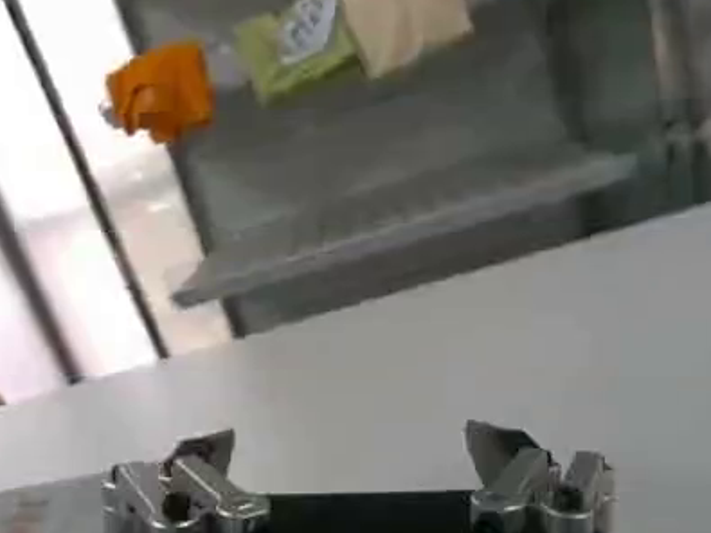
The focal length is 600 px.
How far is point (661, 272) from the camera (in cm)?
46.3
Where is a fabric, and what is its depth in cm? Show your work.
Position in the image: (285, 69)
Endpoints: (244, 66), (345, 27)
Span in pixels = √((345 − 244)² + (66 − 27)²) = 108 px
Real span ≈ 18.5 cm
Distance from the camera = focal length × real span / span in pixels = 600 × 18.5 / 108 = 102.8 cm
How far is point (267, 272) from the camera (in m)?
1.154
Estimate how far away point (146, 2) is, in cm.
138.4
